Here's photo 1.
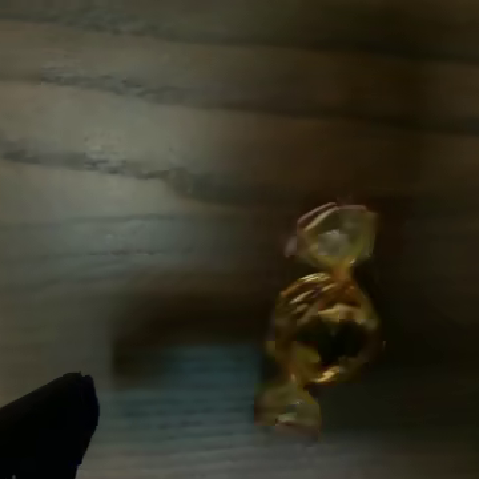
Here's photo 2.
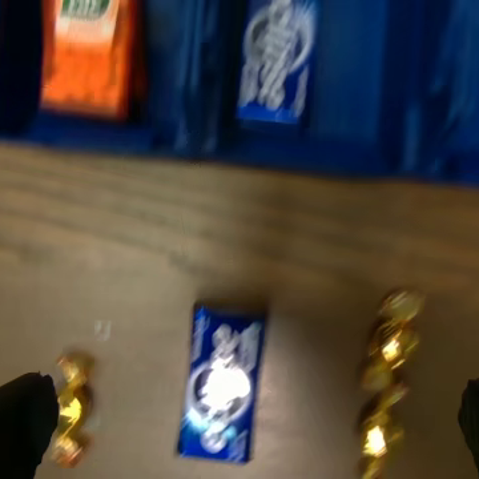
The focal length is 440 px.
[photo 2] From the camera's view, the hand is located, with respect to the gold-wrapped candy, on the right.
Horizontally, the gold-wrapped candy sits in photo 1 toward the right.
